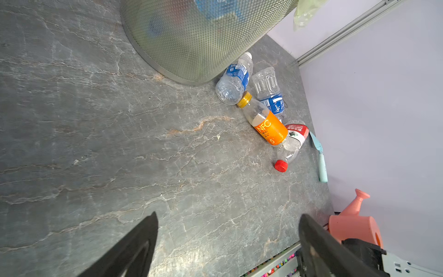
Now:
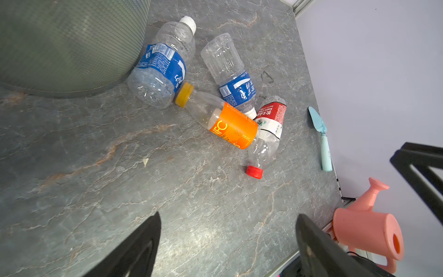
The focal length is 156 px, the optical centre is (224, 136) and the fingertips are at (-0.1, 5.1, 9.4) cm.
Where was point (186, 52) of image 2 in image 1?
[250, 73]
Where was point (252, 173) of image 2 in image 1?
[280, 165]
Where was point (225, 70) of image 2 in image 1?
[269, 89]
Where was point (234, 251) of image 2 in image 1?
[266, 221]
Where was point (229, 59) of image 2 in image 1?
[272, 83]
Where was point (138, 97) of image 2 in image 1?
[217, 94]
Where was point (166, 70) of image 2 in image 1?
[242, 80]
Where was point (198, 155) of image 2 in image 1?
[246, 143]
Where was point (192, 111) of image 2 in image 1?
[248, 111]
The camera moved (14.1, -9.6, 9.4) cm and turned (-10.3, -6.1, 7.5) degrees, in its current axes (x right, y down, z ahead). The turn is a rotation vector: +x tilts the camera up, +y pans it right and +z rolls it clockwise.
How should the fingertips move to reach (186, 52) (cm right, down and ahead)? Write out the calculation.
Match in image 1: (250, 73)
Lens distortion: small
Corrected for the turn = (250, 73) rotated by (10.3, 6.1, -7.5) degrees = (259, 31)
Shift in x = 259 - 186 = 73 px
Pixels from centre = 259 - 224 = 35 px
Depth = (focal length * move right - pixels from centre * move ahead) / shift = (156 * 14.1 - 35 * 9.4) / 73 = (2199.6 - 329) / 73 = 1870.6 / 73 = 25.6 cm
Right of the camera: about -6.2 cm
Down from the camera: about -12.9 cm
Offset = (right, down, depth) - fingertips = (-6.2, -12.9, 25.6) - (-0.1, 5.1, 9.4) = (-6.1, -18.0, 16.2) cm
Between the fingers? no
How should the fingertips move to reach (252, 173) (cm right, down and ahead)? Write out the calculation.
Match in image 1: (280, 165)
Lens distortion: small
Corrected for the turn = (280, 165) rotated by (10.3, 6.1, -7.5) degrees = (300, 128)
Shift in x = 300 - 252 = 48 px
Pixels from centre = 300 - 224 = 76 px
Depth = (focal length * move right - pixels from centre * move ahead) / shift = (156 * 14.1 - 76 * 9.4) / 48 = (2199.6 - 714.4) / 48 = 1485.2 / 48 = 30.9 cm
Right of the camera: about 5.5 cm
Down from the camera: about 7.0 cm
Offset = (right, down, depth) - fingertips = (5.5, 7.0, 30.9) - (-0.1, 5.1, 9.4) = (5.6, 1.9, 21.5) cm
Between the fingers? no
